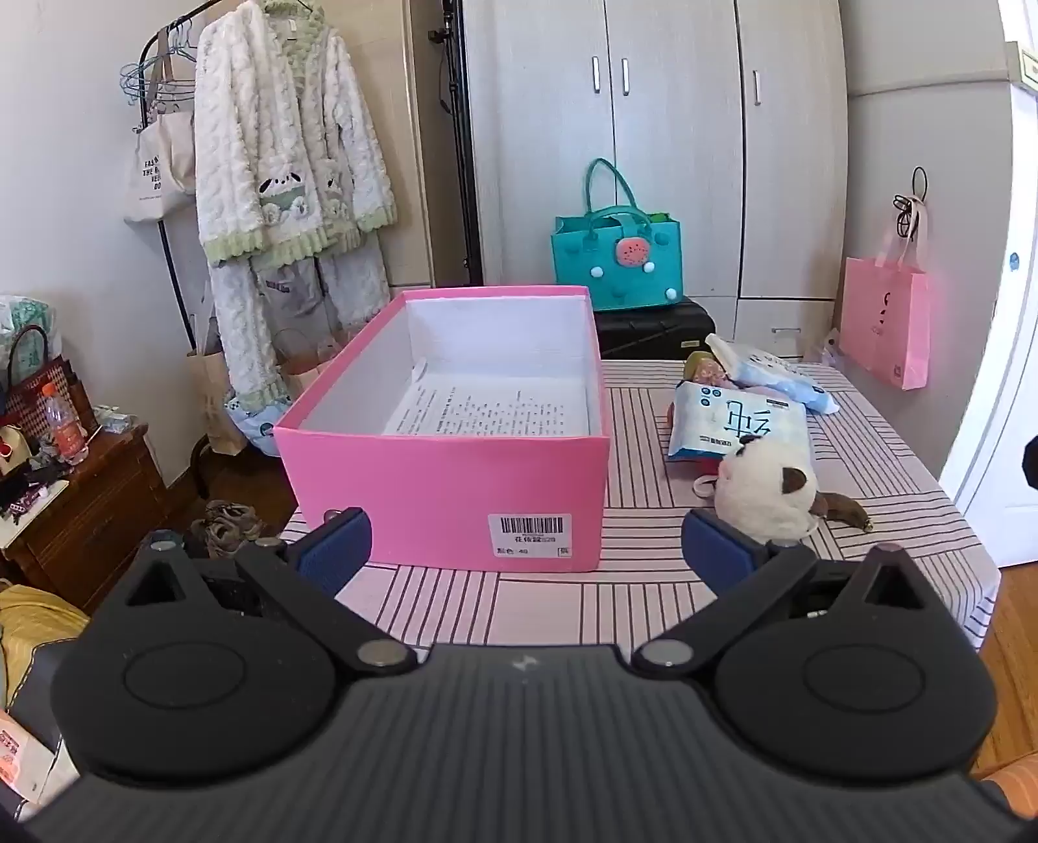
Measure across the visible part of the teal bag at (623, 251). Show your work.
Actual size ~ 30.9 cm
Edge pixels: (574, 216), (682, 293)
Apparent size = sqrt((682 - 574)**2 + (293 - 216)**2) = 133 px
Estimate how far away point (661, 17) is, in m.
0.881
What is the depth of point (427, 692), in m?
0.052
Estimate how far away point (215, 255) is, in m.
0.747
